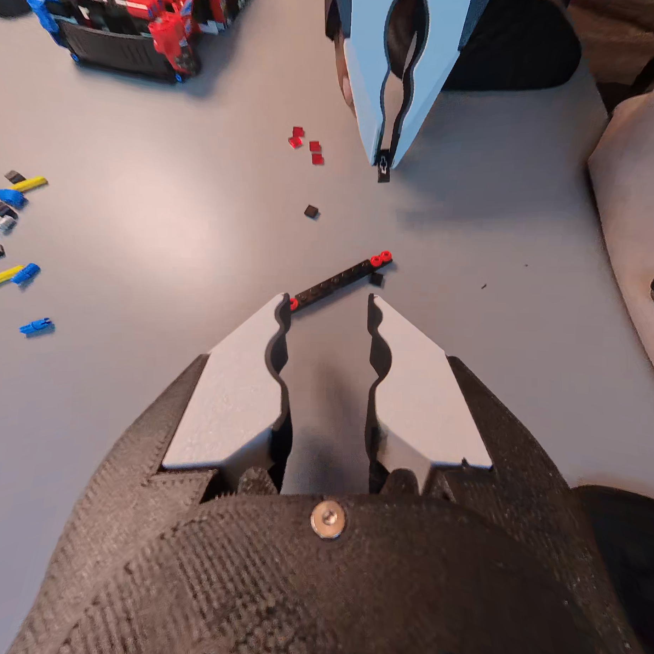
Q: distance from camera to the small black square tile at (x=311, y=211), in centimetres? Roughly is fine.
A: Looks like 21 cm.
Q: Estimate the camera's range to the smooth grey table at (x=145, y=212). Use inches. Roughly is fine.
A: Roughly 8 in.
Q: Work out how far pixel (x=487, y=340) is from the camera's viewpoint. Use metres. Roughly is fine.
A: About 0.18 m from the camera.
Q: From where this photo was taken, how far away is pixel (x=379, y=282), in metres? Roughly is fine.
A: Maybe 0.19 m.
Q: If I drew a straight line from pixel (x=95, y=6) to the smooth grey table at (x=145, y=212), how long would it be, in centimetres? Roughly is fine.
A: Straight line: 16 cm.
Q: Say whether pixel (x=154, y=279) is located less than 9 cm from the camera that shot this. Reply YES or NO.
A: NO
